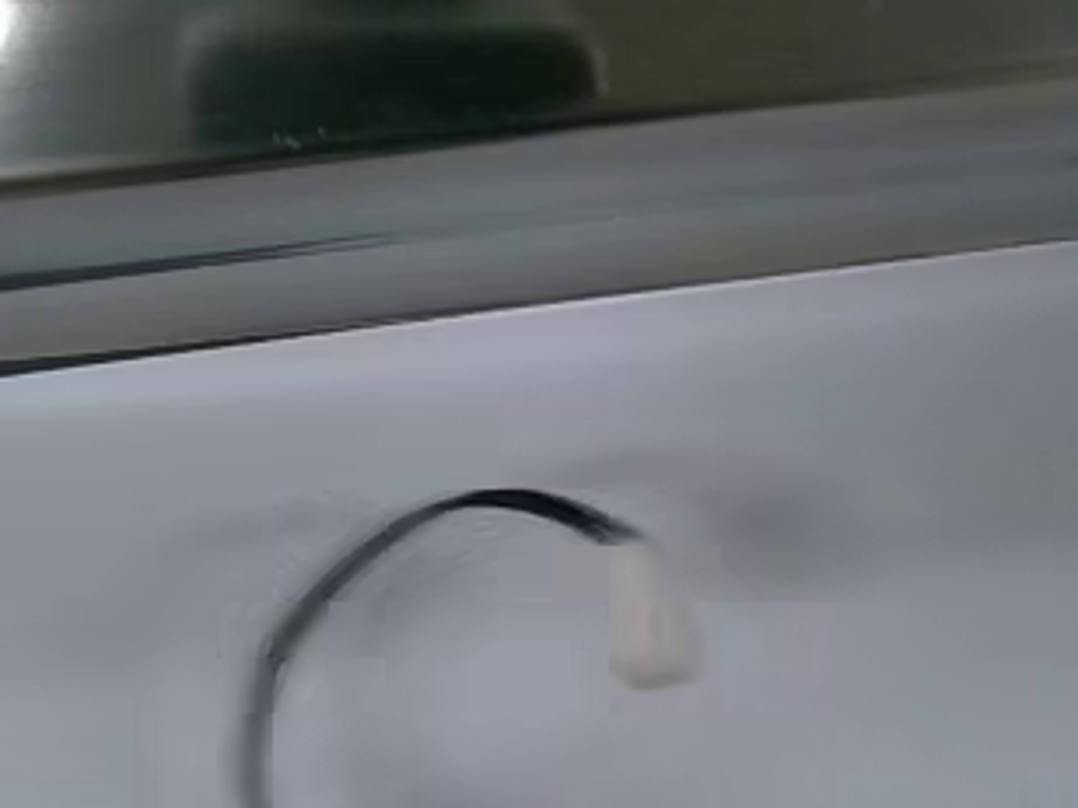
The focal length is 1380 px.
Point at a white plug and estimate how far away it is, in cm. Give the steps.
Pixel: (656, 627)
Endpoints: (650, 542), (655, 686)
Span in pixels = sqrt((655 - 650)**2 + (686 - 542)**2) = 144 px
Actual span ~ 1.2 cm
Depth = focal length * actual span / span in pixels = 1380 * 1.2 / 144 = 11.5 cm
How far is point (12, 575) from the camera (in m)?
0.103
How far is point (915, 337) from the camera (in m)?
0.104
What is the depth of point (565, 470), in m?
0.105
